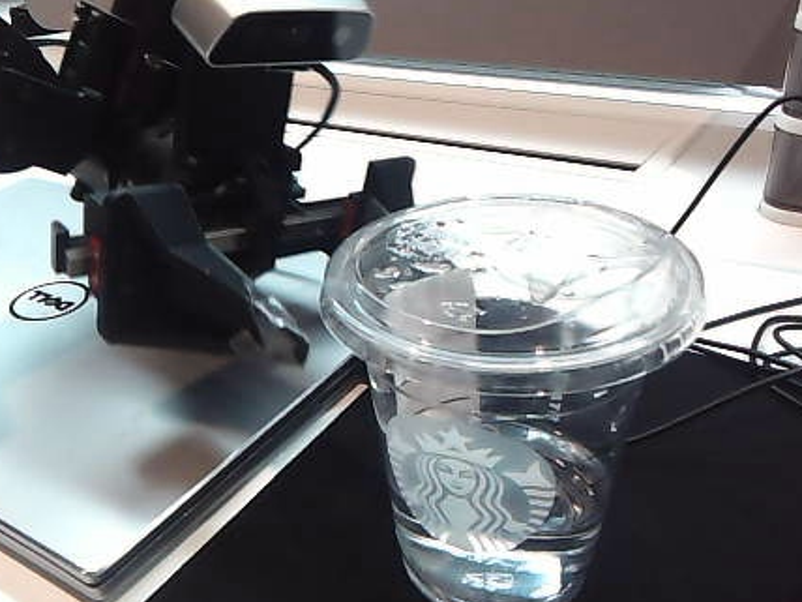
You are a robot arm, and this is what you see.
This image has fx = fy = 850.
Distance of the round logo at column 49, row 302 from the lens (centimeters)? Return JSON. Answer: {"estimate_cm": 42.9}
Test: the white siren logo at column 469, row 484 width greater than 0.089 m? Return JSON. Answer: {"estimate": false}
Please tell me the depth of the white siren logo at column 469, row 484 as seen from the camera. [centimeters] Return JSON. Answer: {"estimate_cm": 22.3}
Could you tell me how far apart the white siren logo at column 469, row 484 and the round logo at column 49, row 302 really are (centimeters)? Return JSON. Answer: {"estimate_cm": 27.2}
